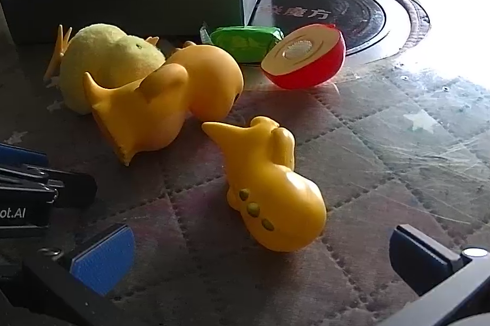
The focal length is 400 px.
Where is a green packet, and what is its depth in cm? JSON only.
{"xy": [242, 41], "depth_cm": 28.4}
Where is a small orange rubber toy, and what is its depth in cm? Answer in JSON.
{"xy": [273, 189], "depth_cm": 14.9}
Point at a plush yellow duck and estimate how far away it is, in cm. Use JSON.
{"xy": [107, 57], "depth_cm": 22.8}
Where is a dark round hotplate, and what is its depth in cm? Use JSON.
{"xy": [342, 14], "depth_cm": 36.6}
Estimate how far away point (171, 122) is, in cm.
20.5
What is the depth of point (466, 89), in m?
0.25
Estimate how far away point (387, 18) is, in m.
0.35
